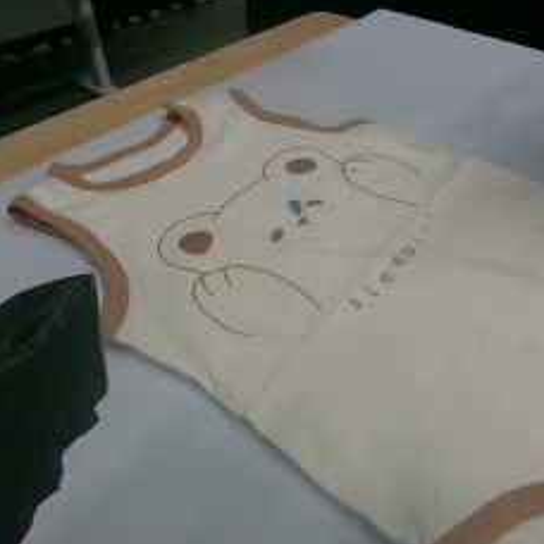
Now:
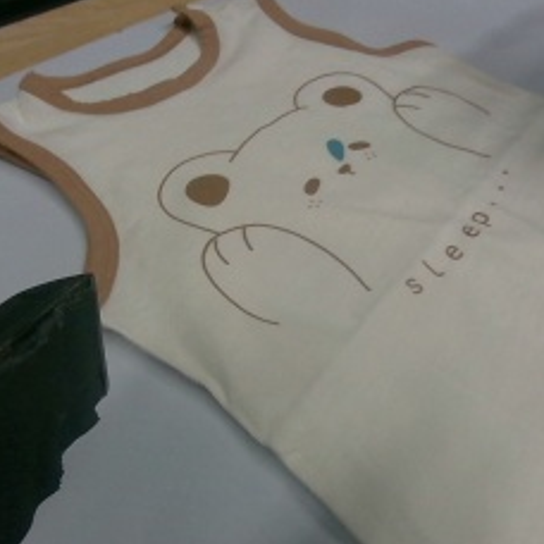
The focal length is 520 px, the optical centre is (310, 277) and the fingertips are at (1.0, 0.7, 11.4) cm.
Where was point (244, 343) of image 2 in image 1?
[226, 350]
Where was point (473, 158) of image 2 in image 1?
[404, 206]
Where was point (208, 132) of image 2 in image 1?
[195, 199]
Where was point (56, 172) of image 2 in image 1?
[78, 236]
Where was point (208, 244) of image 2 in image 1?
[197, 282]
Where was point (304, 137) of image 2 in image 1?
[270, 198]
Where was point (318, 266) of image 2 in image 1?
[281, 293]
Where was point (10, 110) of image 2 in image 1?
[41, 192]
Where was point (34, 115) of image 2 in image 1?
[59, 194]
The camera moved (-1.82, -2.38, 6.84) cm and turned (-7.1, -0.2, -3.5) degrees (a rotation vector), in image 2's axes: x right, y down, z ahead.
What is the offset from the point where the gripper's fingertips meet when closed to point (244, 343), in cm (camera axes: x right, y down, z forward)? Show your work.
Same point in image 1: (226, 350)
Lens distortion: small
With the camera's turn undone = (226, 350) rotated by (7.1, 0.2, 3.5) degrees = (226, 280)
Disparity in y = 280 − 343 = -63 px
Pixels from centre = 280 − 277 = 3 px
Depth = (focal length × move down − pixels from centre × move ahead) / disparity = (520 × (-2.38) − 3 × 6.84) / (-63) = (-1237.6 − 20.52) / (-63) = -1258.12 / (-63) = 20.0 cm
Right of the camera = (x − centre x) × depth / focal length = (244 − 310) × 20.0 / 520 = -2.5 cm
Down from the camera = (y − centre y) × depth / focal length = (343 − 277) × 20.0 / 520 = 2.5 cm
From the fingertips = (right, down, depth) − fingertips = (-2.5, 2.5, 20.0) − (1.0, 0.7, 11.4) = (-3.5, 1.8, 8.6) cm
Between the fingers? no
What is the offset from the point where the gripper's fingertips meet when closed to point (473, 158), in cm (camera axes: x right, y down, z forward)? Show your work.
Same point in image 1: (404, 206)
Lens distortion: small
With the camera's turn undone = (404, 206) rotated by (7.1, 0.2, 3.5) degrees = (414, 145)
Disparity in x = 414 − 473 = -59 px
Pixels from centre = 414 − 310 = 104 px
Depth = (focal length × move right − pixels from centre × move ahead) / disparity = (520 × (-1.82) − 104 × 6.84) / (-59) = (-946.4 − 711.36) / (-59) = -1657.76 / (-59) = 28.1 cm
Right of the camera = (x − centre x) × depth / focal length = (473 − 310) × 28.1 / 520 = 8.8 cm
Down from the camera = (y − centre y) × depth / focal length = (158 − 277) × 28.1 / 520 = -6.4 cm
From the fingertips = (right, down, depth) − fingertips = (8.8, -6.4, 28.1) − (1.0, 0.7, 11.4) = (7.8, -7.1, 16.7) cm
Between the fingers? no
